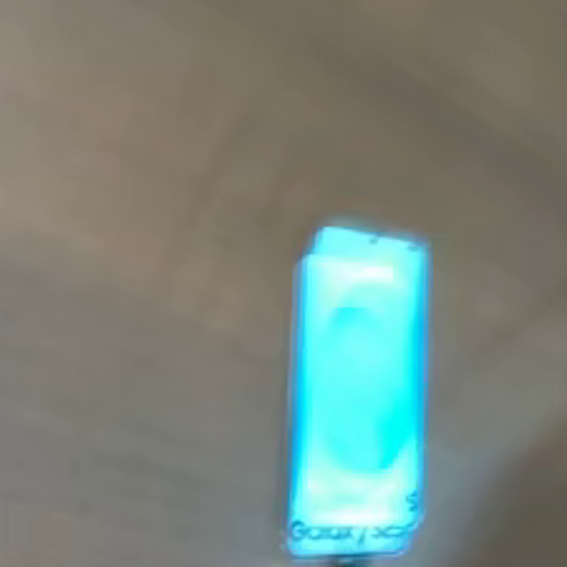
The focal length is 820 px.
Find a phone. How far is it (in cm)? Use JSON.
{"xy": [361, 268], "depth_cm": 42.9}
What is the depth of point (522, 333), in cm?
49.9
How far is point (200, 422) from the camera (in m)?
0.366
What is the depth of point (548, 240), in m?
0.534
